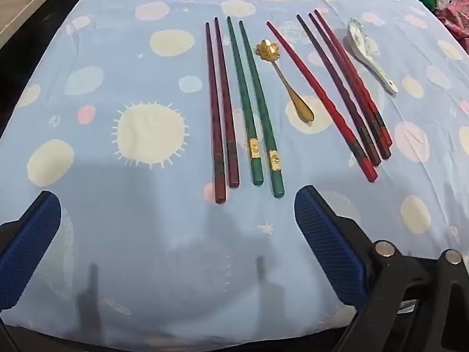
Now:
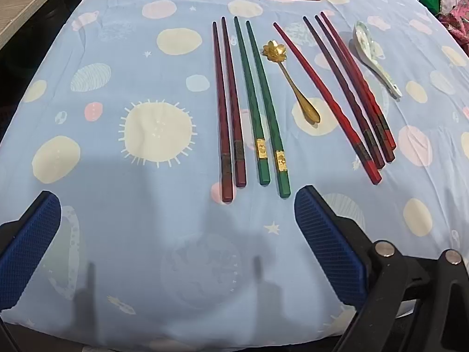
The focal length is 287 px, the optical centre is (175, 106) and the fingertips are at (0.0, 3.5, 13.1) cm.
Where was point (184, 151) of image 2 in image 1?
[176, 152]
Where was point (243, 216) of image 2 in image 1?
[237, 216]
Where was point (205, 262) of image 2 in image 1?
[197, 263]
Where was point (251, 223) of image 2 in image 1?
[244, 223]
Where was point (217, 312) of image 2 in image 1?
[220, 312]
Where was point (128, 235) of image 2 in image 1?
[121, 237]
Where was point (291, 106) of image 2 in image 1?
[285, 105]
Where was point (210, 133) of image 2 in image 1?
[203, 133]
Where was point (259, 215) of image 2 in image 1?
[253, 215]
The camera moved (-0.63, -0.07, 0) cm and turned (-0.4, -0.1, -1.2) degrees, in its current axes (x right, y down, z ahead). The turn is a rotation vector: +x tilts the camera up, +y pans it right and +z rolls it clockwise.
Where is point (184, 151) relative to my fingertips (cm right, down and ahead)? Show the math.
Match in image 1: (176, 152)
Lens distortion: small
Corrected for the turn = (176, 152) rotated by (0.4, 0.1, 1.2) degrees = (176, 150)
Shift in x = 176 - 184 = -8 px, too small to triangulate
Estimated depth ≈ 23.1 cm
Right of the camera = (x - centre x) × depth / focal length = (184 - 175) × 23.1 / 287 = 0.7 cm
Down from the camera = (y - centre y) × depth / focal length = (151 - 106) × 23.1 / 287 = 3.6 cm
From the fingertips = (right, down, depth) - fingertips = (0.7, 3.6, 23.1) - (0.0, 3.5, 13.1) = (0.7, 0.1, 10.0) cm
Between the fingers? no
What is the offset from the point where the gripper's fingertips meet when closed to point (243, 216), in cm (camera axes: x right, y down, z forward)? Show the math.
Match in image 1: (237, 216)
Lens distortion: too large to triangulate
Estimated depth ≈ 18.9 cm
Right of the camera ≈ 4.9 cm
Down from the camera ≈ 7.8 cm
From the fingertips = (right, down, depth) - fingertips = (4.9, 7.8, 18.9) - (0.0, 3.5, 13.1) = (4.9, 4.3, 5.8) cm
Between the fingers? no
